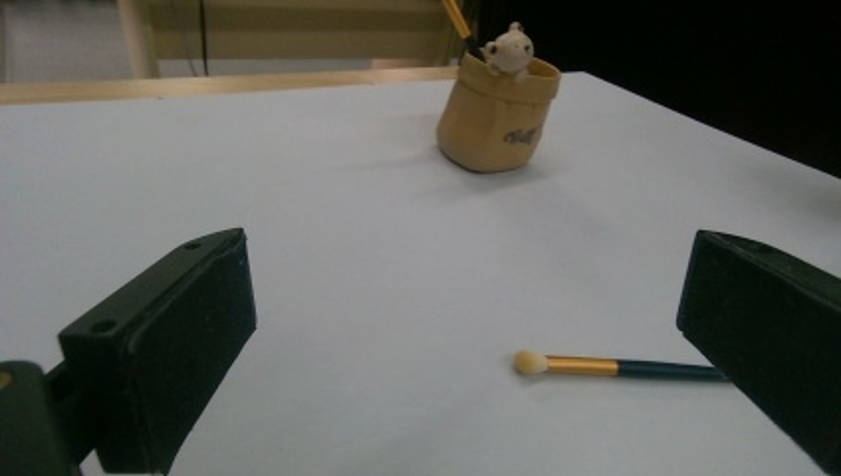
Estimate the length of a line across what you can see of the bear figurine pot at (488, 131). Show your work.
Actual span ~ 7.2 cm
Opposite edges: (474, 172), (508, 77)
Span in pixels = sqrt((508 - 474)**2 + (172 - 77)**2) = 101 px
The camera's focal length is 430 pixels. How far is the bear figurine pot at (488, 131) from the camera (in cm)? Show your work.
Distance from the camera = focal length * actual span / span in pixels = 430 * 7.2 / 101 = 30.7 cm
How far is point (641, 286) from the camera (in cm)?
25.9
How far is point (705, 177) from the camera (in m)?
0.419
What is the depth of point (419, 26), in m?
1.846
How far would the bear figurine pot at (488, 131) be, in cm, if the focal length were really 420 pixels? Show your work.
Distance from the camera = focal length * actual span / span in pixels = 420 * 7.2 / 101 = 29.9 cm
